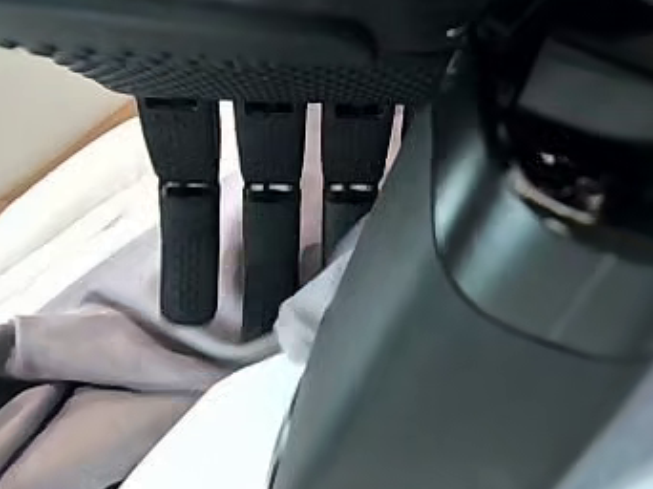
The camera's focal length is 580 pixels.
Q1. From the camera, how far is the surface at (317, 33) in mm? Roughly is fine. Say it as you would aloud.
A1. sixty-one millimetres

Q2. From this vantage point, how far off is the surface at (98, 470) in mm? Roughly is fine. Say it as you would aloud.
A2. one hundred fifty-four millimetres

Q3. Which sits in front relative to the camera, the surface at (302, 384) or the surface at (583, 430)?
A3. the surface at (583, 430)

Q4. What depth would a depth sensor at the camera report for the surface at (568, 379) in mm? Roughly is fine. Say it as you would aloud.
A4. sixty-five millimetres

